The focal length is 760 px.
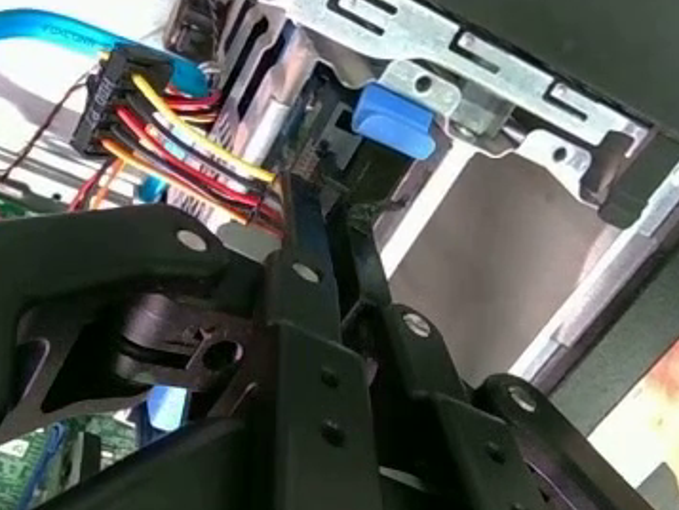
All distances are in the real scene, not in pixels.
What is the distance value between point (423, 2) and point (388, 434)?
7.4cm

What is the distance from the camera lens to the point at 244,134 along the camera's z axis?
17.6cm

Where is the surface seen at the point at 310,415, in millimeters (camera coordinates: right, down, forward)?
(-3, 18, 84)

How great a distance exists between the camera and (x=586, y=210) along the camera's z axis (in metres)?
0.20

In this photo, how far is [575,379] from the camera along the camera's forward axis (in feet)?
0.60

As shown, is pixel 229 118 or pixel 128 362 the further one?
pixel 229 118

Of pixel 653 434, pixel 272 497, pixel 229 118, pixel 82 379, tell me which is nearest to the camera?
pixel 272 497

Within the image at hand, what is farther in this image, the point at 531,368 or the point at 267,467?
the point at 531,368

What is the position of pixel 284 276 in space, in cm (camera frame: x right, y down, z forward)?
(-0.9, 0.4, 12.0)

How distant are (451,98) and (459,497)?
9.0 centimetres

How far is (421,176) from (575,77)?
4.0 centimetres

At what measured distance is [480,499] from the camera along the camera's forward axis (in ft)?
0.28

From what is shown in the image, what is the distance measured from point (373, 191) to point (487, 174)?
0.11m

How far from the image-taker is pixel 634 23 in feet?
0.46

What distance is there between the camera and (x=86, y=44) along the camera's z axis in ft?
0.58

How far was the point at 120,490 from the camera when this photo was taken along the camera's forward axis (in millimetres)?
70

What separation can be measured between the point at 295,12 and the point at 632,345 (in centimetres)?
10.8

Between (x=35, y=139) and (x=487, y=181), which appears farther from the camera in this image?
(x=35, y=139)

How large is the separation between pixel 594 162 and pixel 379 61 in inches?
2.04

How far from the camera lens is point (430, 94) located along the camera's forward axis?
15.3 centimetres

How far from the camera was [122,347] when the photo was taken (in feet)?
0.35

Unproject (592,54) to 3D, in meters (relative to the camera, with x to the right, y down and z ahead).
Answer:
(0.045, -0.036, 0.141)

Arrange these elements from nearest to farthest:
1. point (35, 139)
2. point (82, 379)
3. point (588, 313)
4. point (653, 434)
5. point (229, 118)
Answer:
point (82, 379) → point (588, 313) → point (229, 118) → point (35, 139) → point (653, 434)
